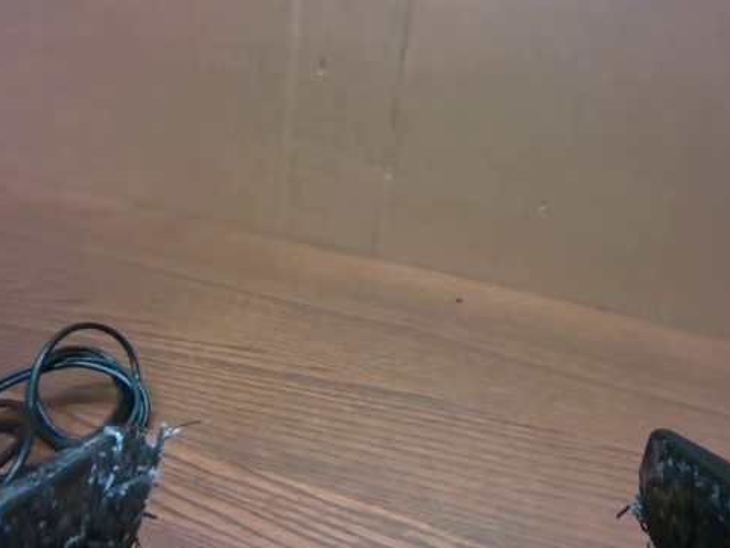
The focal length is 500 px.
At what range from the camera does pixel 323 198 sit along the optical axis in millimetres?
658

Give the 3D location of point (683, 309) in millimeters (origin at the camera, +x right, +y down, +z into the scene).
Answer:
(384, 43, 563)

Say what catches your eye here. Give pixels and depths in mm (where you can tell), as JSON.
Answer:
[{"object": "brown cardboard wall", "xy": [590, 168], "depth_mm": 542}, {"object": "cables", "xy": [73, 381]}]

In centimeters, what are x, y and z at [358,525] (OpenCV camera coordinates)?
(-0.3, 14.9, 29.3)

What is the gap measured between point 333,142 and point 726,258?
48.4cm

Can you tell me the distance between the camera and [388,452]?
34.8cm

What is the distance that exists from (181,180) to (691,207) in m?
0.654

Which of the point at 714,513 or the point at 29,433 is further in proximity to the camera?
the point at 29,433

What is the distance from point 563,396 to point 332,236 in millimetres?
369

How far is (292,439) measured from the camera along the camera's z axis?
0.351m

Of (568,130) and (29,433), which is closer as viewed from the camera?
(29,433)

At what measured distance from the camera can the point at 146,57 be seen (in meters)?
0.666

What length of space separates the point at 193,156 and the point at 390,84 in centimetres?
29.5

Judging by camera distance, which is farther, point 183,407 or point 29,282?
point 29,282

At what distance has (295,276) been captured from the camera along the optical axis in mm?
586

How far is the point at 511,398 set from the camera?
0.415 meters

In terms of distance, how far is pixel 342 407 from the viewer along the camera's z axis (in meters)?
0.387

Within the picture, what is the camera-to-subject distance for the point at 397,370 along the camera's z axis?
0.435 m
